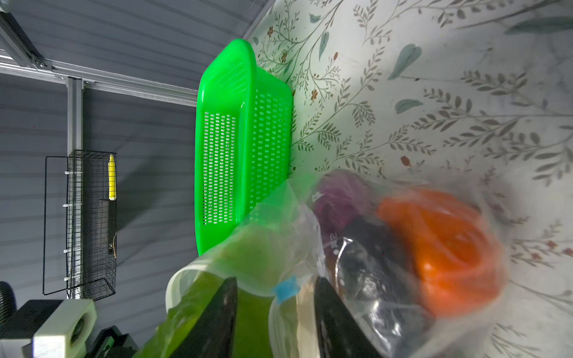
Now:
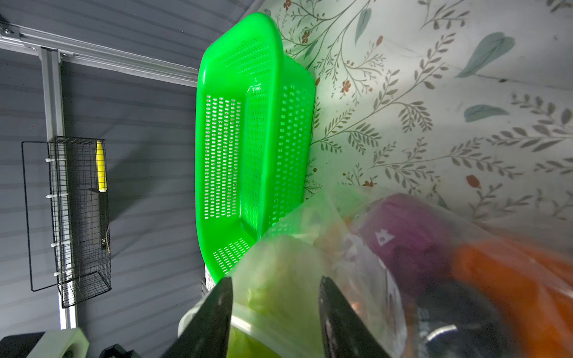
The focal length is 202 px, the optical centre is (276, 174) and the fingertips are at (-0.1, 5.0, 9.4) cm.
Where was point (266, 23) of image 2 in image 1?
[243, 46]
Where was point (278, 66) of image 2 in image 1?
[252, 77]
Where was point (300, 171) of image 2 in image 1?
[282, 168]
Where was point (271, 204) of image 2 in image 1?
[249, 199]
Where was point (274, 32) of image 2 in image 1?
[250, 52]
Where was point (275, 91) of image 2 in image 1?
[250, 97]
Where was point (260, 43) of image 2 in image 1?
[243, 63]
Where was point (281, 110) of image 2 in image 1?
[259, 114]
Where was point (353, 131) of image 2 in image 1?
[321, 131]
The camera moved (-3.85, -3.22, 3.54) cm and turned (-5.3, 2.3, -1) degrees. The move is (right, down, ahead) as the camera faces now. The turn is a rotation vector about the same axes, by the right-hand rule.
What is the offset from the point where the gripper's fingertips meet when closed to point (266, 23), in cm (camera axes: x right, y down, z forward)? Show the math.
Match in image 1: (243, 46)
Lens distortion: small
With the camera's turn undone = (243, 46) rotated by (5.3, -2.3, 1) degrees = (235, 16)
Disparity in x = 235 - 266 = -31 px
Pixels from centre = 235 - 276 = -41 px
Depth = (focal length × move right - pixels from centre × move ahead) / disparity = (202 × (-3.85) - (-41) × 3.54) / (-31) = (-777.7 - (-145.14)) / (-31) = -632.56 / (-31) = 20.4 cm
Right of the camera ≈ -1.0 cm
Down from the camera ≈ -14.3 cm
From the fingertips = (right, down, depth) - fingertips = (-1.0, -14.3, 20.4) - (-0.1, 5.0, 9.4) = (-0.9, -19.3, 11.0) cm
Between the fingers? no
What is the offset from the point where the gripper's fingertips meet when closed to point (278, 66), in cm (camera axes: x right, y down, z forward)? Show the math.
Match in image 1: (252, 77)
Lens distortion: small
With the camera's turn undone = (252, 77) rotated by (5.3, -2.3, 1) degrees = (244, 52)
Disparity in x = 244 - 278 = -34 px
Pixels from centre = 244 - 276 = -32 px
Depth = (focal length × move right - pixels from centre × move ahead) / disparity = (202 × (-3.85) - (-32) × 3.54) / (-34) = (-777.7 - (-113.28)) / (-34) = -664.42 / (-34) = 19.5 cm
Right of the camera ≈ 0.2 cm
Down from the camera ≈ -9.8 cm
From the fingertips = (right, down, depth) - fingertips = (0.2, -9.8, 19.5) - (-0.1, 5.0, 9.4) = (0.3, -14.8, 10.1) cm
Between the fingers? no
